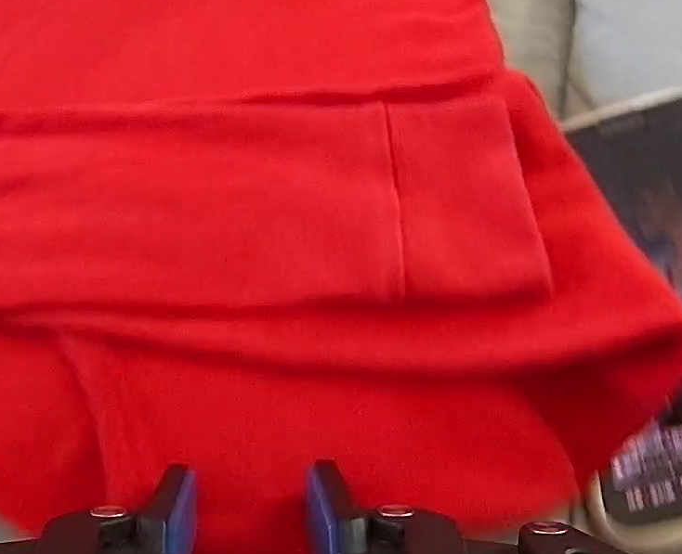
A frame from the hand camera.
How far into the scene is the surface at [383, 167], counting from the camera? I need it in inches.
8.6 in
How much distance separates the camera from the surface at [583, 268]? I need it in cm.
19.1 cm
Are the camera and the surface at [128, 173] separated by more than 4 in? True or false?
True
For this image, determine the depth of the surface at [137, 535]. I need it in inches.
3.6 in
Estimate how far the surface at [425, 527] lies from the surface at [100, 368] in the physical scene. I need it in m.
0.117 m
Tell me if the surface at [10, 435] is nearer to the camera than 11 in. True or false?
True
